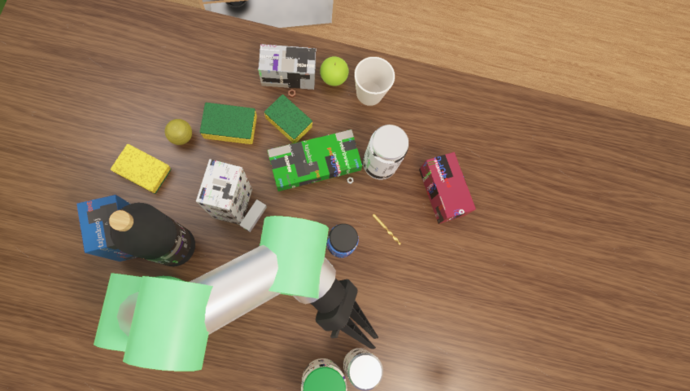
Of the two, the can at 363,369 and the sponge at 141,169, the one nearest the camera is the can.
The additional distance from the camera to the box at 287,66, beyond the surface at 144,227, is 28.7 centimetres.
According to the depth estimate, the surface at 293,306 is 103.1 centimetres from the camera.
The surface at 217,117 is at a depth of 107.1 centimetres.
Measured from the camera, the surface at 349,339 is 102.4 centimetres away.
